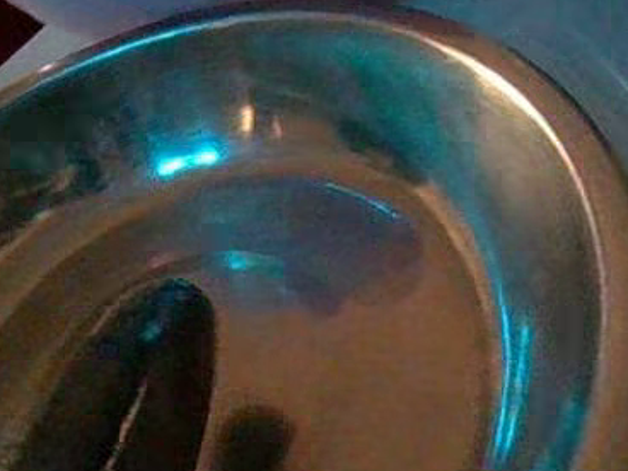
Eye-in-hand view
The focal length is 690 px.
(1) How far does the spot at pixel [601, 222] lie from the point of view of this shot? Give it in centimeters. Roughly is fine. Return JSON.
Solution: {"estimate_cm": 8}
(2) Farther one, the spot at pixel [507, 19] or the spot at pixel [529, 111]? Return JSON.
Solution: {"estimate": "spot at pixel [507, 19]"}
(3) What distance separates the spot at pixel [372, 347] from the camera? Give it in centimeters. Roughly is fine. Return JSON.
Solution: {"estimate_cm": 12}
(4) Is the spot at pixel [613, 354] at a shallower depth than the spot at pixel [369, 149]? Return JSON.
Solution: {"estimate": true}
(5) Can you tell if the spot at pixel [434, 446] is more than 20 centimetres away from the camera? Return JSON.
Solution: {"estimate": false}
